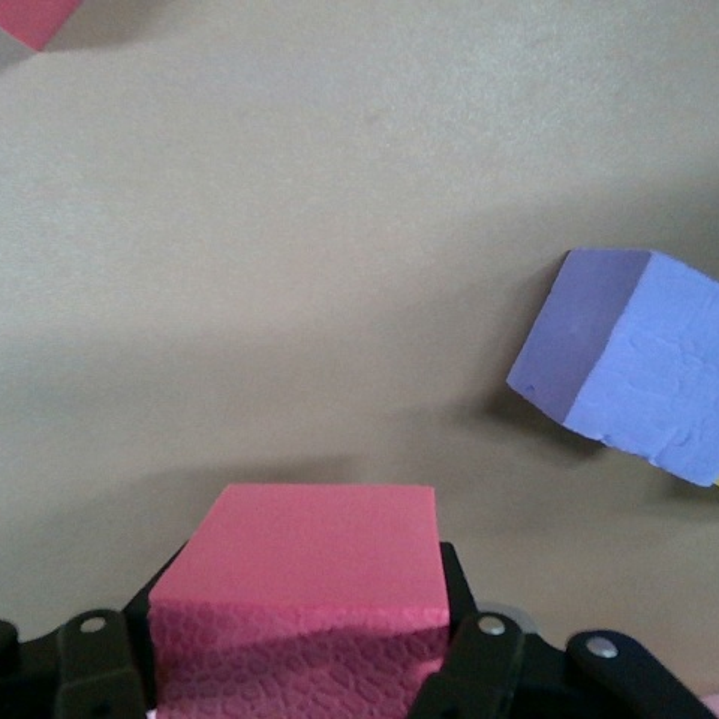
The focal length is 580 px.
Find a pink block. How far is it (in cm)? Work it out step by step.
Position in the image: (300, 607)
Edge pixels: (150, 601), (447, 601)
Apparent size = 447 − 150 = 297 px
Actual size ≈ 5.9 cm
Depth = focal length × actual size ÷ apparent size = 580 × 5.9 ÷ 297 = 11.5 cm
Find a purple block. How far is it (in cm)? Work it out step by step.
Position in the image: (656, 363)
Edge pixels: (611, 445), (698, 273)
Apparent size = √((698 − 611)² + (445 − 273)²) = 193 px
Actual size ≈ 5.9 cm
Depth = focal length × actual size ÷ apparent size = 580 × 5.9 ÷ 193 = 17.7 cm
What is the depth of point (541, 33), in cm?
21.0
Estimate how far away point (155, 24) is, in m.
0.202
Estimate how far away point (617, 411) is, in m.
0.182
